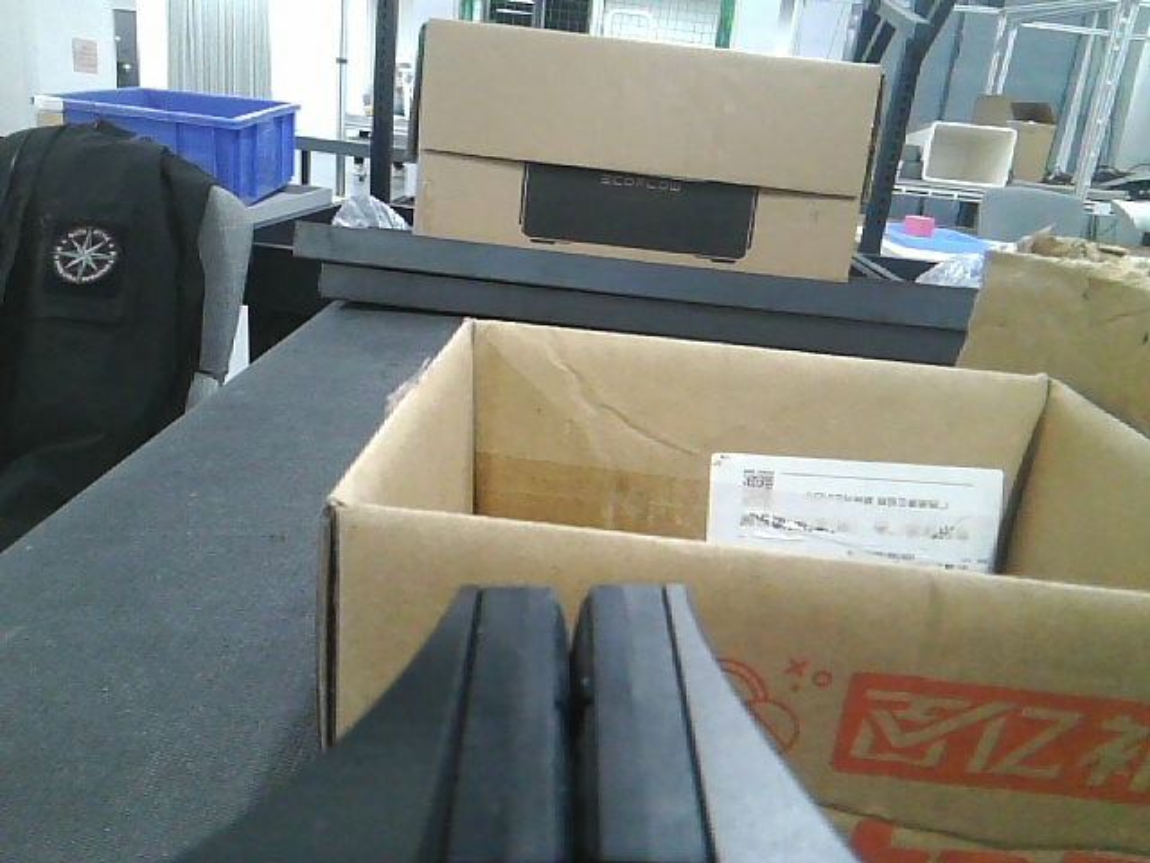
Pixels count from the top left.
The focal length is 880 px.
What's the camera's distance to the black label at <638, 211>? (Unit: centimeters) 96.1 centimeters
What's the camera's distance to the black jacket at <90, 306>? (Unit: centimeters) 104.2 centimeters
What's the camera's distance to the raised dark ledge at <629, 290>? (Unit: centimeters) 93.9 centimeters
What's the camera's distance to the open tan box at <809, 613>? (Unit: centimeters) 19.0 centimeters
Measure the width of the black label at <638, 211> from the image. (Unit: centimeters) 7.6 centimeters
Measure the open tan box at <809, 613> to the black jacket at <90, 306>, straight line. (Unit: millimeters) 1049 millimeters
